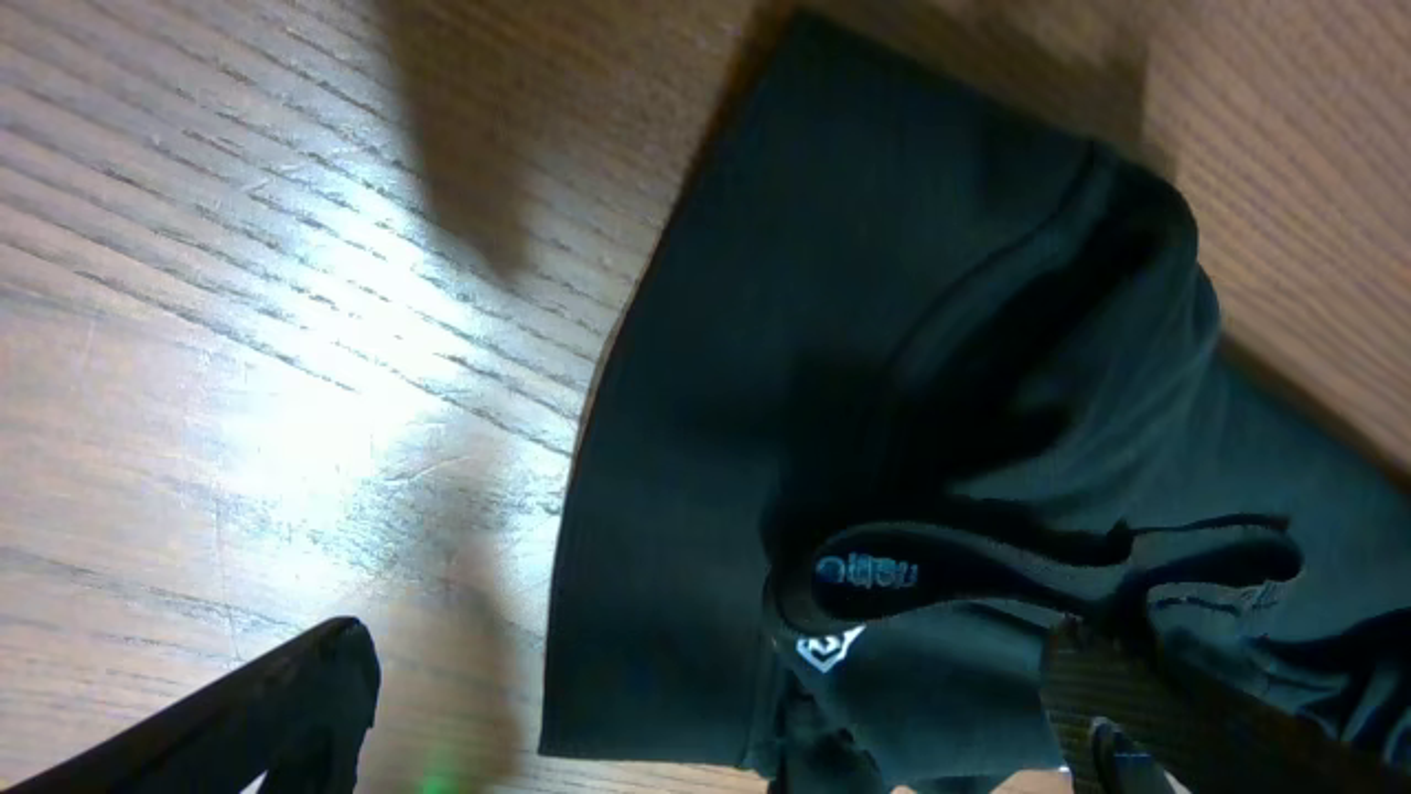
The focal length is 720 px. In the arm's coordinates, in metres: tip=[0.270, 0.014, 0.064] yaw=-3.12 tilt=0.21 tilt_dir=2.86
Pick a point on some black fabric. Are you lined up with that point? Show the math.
Black fabric: pixel (913, 356)
Spot straight below the gripper: (642, 386)
Offset right in the picture ≈ 0.060 m
Offset up in the picture ≈ 0.008 m
Picture right, in the arm's axes = (cos(yaw), sin(yaw)) = (cos(-3.12), sin(-3.12)) = (-1.000, -0.022)
Picture up, in the arm's axes = (-sin(yaw), cos(yaw)) = (0.022, -1.000)
Move = offset right × picture right + offset up × picture up = 0.060 × (-1.000, -0.022) + 0.008 × (0.022, -1.000) = (-0.060, -0.009) m
Target = tip + move = (0.270, 0.014) + (-0.060, -0.009) = (0.210, 0.005) m
Distance to move = √((-0.060)² + (-0.009)²) = 0.061 m
Lined up (within 0.02 m)? 0.061 ≥ 0.02, so no
